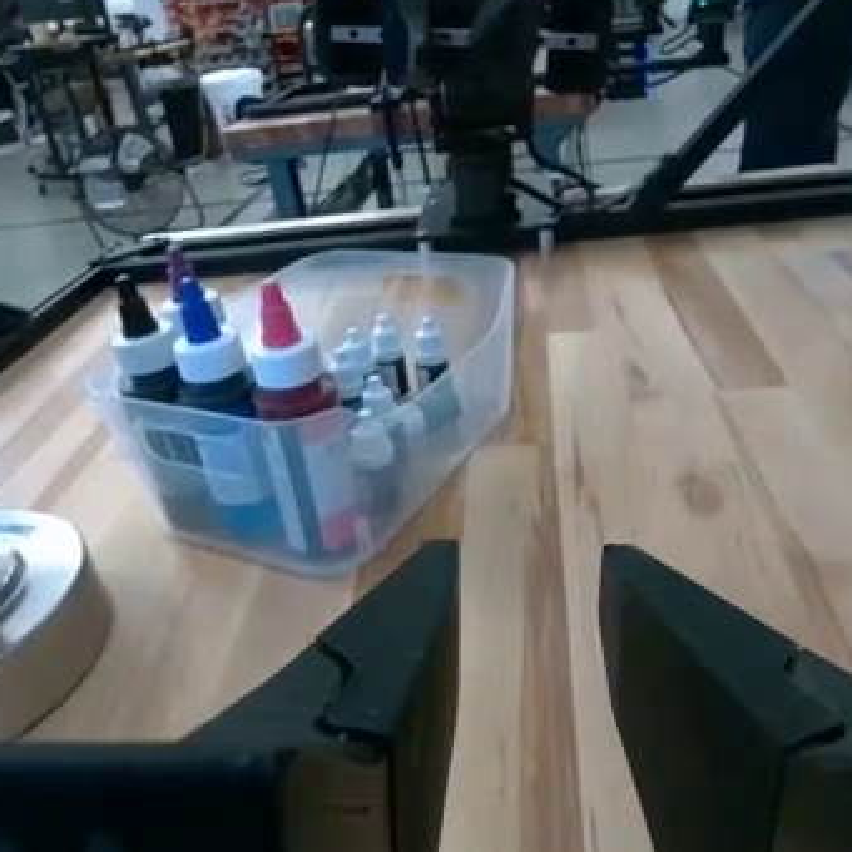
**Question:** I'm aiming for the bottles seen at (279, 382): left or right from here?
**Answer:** left

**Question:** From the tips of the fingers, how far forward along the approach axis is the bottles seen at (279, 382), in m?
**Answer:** 0.220 m

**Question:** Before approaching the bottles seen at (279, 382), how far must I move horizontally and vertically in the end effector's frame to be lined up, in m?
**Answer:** left: 0.088 m, down: 0.033 m

